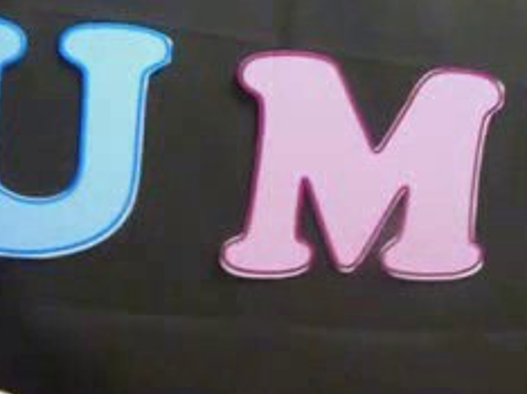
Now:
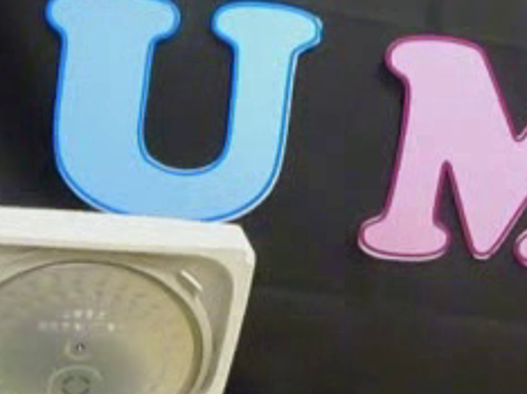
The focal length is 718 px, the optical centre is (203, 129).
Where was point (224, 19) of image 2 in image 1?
[71, 41]
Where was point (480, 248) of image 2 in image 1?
[345, 261]
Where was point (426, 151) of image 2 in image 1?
[284, 167]
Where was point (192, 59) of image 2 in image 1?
[41, 84]
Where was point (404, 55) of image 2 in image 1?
[257, 71]
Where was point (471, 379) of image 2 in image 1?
[347, 390]
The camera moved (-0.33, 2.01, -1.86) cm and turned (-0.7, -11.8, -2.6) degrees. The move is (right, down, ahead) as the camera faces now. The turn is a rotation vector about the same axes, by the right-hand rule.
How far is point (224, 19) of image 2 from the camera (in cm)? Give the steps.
In image 1: (71, 41)
Lens distortion: too large to triangulate
Depth by eye ≈ 86.5 cm
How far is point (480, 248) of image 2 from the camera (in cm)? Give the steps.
In image 1: (345, 261)
Lens distortion: too large to triangulate
Depth by eye ≈ 83.8 cm
